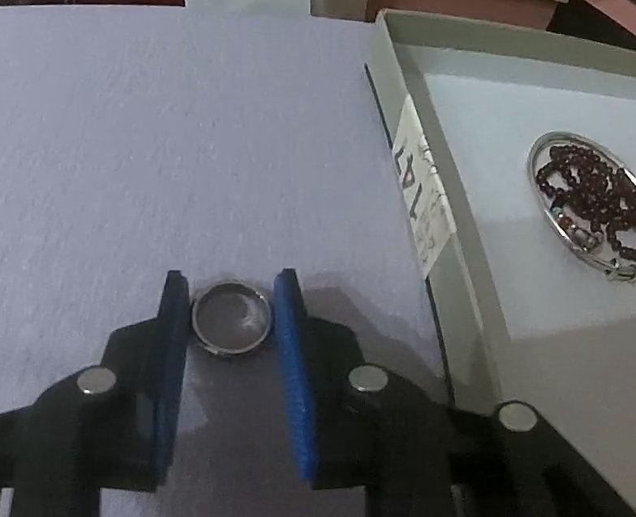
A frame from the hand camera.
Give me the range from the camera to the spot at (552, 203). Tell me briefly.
17.2 cm from the camera.
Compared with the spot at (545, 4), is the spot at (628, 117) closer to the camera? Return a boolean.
true
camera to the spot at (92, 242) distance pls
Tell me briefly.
Somewhere near 13.3 cm.
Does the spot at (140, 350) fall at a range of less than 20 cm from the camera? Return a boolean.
true
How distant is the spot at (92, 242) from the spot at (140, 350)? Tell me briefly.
It comes to 6.0 cm.
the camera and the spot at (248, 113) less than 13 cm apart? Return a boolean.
false
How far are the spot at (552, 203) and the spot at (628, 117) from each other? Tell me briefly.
They're about 10.3 cm apart.
